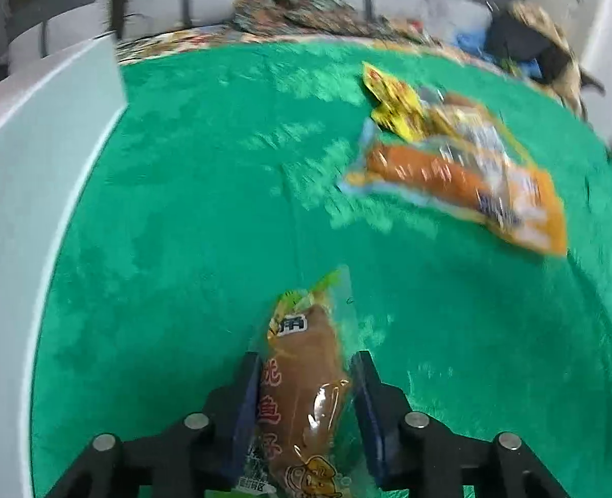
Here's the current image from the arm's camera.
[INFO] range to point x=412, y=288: 16.4 cm.
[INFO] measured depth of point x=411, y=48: 79.7 cm.
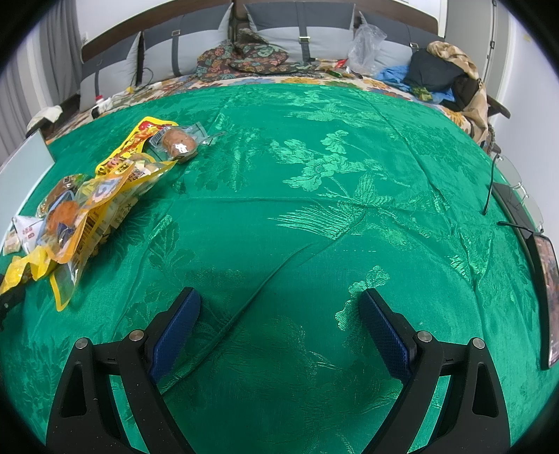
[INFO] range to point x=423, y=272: 11.8 cm.
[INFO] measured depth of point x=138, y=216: 15.0 cm.
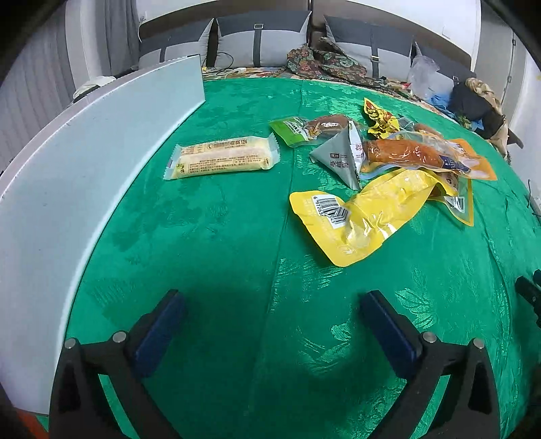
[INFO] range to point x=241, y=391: 8.0 cm.
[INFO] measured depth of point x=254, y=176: 17.4 cm.
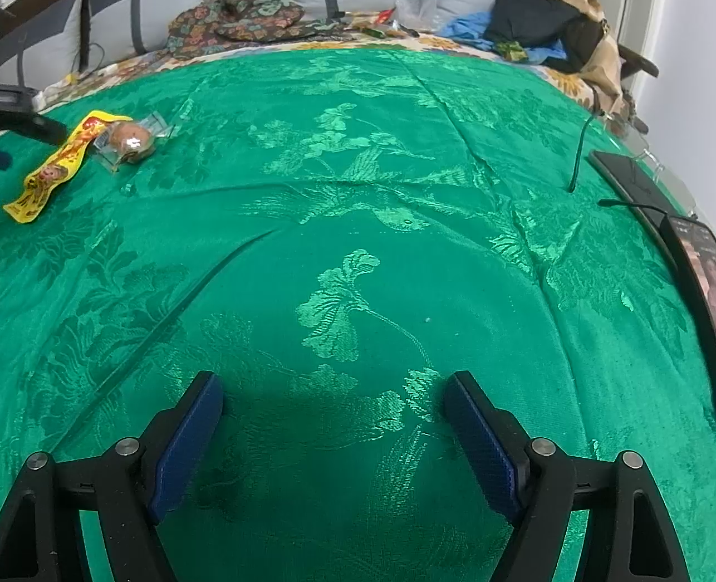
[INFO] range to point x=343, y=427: 10.9 cm.
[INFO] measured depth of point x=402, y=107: 26.0 cm.
